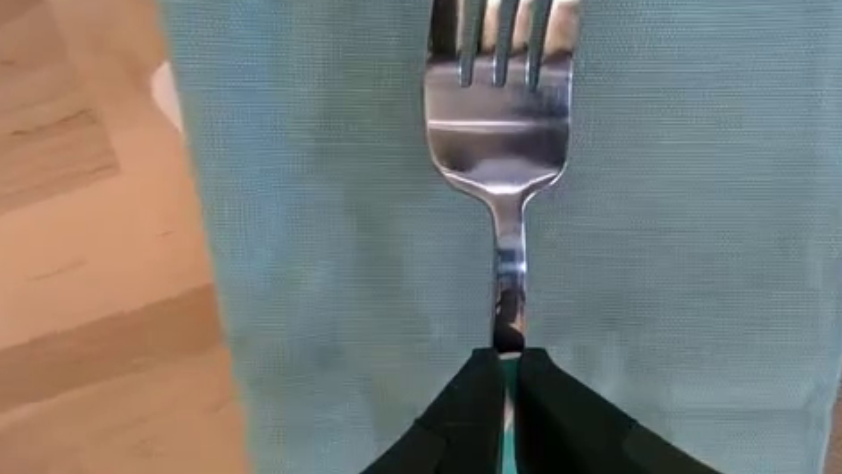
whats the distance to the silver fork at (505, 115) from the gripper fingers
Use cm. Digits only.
4.7
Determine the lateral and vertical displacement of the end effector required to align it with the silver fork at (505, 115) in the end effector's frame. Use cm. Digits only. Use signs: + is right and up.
(0.2, 4.7)
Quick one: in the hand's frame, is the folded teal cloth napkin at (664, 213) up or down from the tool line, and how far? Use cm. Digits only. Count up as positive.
2.5
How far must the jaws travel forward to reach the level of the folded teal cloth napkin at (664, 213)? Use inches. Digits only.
0.9
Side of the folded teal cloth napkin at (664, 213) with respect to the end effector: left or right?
right
